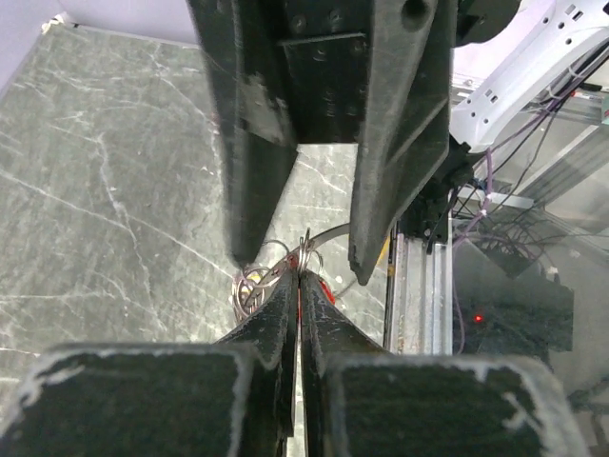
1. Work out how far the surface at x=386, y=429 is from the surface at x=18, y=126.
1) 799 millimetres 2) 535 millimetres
1)
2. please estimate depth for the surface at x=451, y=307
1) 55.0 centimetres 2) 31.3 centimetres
1)
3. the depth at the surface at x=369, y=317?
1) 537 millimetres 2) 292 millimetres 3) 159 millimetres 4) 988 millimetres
1)
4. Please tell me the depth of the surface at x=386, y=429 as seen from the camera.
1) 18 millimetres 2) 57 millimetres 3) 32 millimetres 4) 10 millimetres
3)
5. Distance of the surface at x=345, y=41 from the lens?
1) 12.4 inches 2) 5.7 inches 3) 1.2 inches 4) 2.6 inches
2)
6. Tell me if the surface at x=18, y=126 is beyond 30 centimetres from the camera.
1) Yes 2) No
1)
